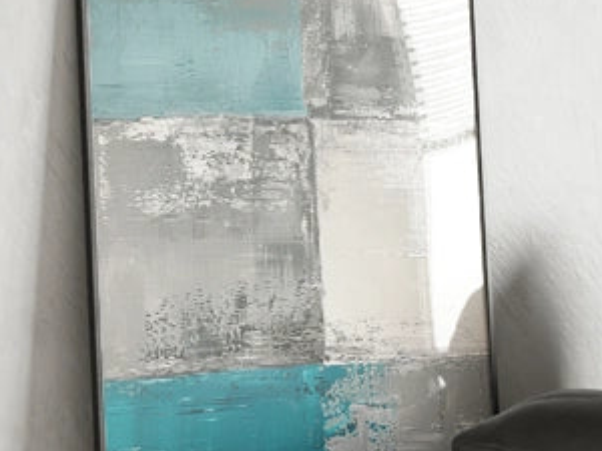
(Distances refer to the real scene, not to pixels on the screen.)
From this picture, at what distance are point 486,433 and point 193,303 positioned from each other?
71cm

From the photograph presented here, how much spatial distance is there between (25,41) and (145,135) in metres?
0.31

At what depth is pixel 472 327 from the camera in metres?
5.01

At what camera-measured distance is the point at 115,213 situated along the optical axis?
15.0 ft

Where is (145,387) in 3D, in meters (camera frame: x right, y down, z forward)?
(-0.32, 0.34, 4.58)

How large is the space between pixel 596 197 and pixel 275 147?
3.13 feet

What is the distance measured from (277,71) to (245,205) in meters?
0.30

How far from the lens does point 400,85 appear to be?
16.1 feet

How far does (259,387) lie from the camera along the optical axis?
471 centimetres

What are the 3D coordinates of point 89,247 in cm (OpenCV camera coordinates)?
(-44, 5, 456)

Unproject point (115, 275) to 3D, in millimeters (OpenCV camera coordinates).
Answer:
(-384, 104, 4565)

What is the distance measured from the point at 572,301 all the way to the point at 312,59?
3.15ft

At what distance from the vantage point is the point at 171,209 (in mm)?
4618

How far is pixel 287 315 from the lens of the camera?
4741 millimetres

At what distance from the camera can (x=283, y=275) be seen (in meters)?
4.74

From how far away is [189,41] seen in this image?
4645 mm

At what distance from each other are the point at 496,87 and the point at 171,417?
1.16m

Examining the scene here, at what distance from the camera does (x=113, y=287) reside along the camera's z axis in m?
4.56
